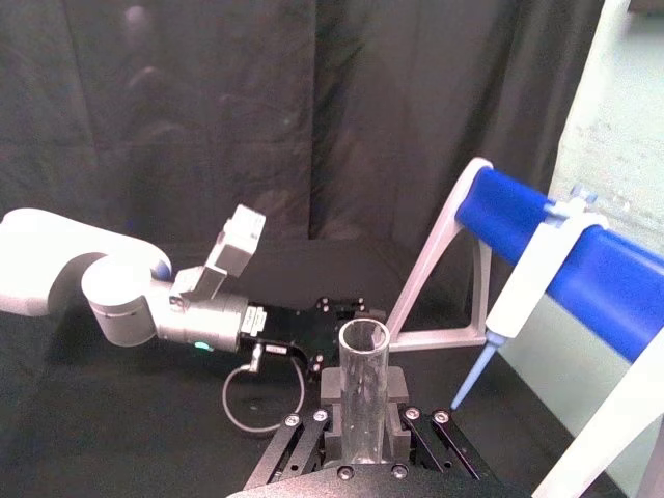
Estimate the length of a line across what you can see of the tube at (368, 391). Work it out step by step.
Actual span ≈ 1.5 cm
Edges: (341, 391), (386, 391)
Span in pixels = 386 - 341 = 45 px
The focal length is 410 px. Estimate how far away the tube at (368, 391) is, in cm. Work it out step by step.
Depth = focal length * actual span / span in pixels = 410 * 1.5 / 45 = 13.7 cm
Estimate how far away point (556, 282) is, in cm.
34.3
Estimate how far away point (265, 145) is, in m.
0.746
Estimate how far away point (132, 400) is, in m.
0.454
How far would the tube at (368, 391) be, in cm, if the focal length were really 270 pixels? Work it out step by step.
Depth = focal length * actual span / span in pixels = 270 * 1.5 / 45 = 9.0 cm
